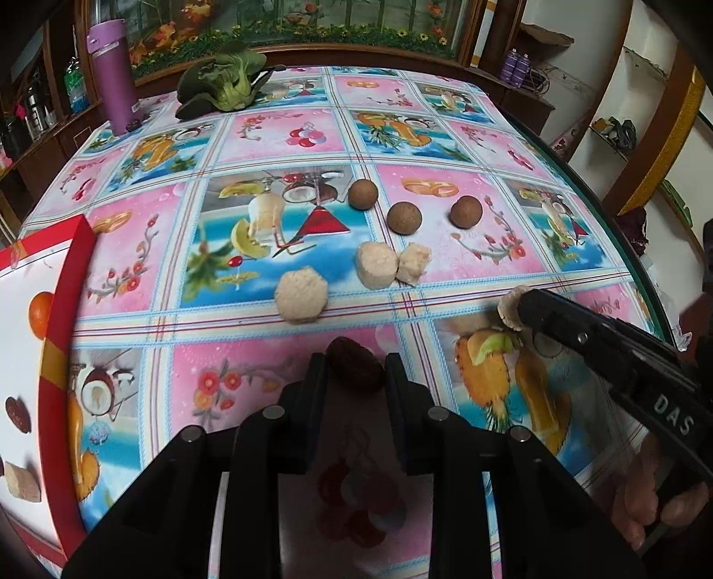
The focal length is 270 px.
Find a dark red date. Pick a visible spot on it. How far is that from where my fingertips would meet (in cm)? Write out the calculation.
Where the fingertips would meet: pixel (353, 364), depth ≈ 13.1 cm
Dark red date: pixel (355, 364), depth ≈ 11.5 cm
Ahead = object depth - fingertip depth = 11.5 - 13.1 = -1.6 cm
Right of the fingertips ≈ 0.1 cm
Down from the fingertips ≈ -0.4 cm
Distance = √(ahead² + right² + down²) = √((-1.6)² + 0.1² + (-0.4)²) = 1.7 cm
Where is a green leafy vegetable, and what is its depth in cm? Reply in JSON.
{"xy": [223, 80], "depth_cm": 22.8}
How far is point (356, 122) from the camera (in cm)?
26.9
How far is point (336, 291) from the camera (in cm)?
15.0
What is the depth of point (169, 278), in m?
0.142
